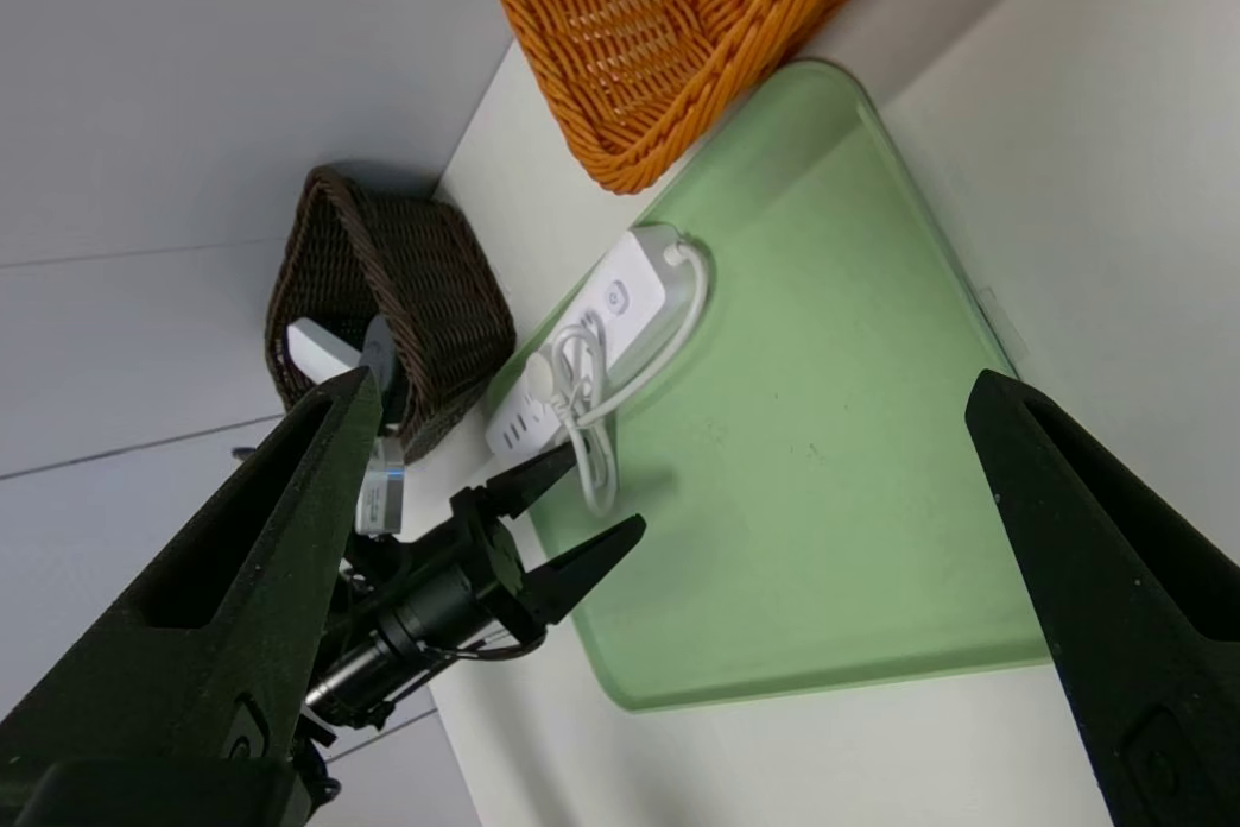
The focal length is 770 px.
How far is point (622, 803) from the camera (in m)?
0.61
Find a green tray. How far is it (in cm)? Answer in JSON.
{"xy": [821, 574], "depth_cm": 39.1}
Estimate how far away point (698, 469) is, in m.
0.45
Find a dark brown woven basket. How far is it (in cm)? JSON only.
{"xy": [384, 253], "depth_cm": 50.9}
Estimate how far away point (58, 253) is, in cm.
51.0
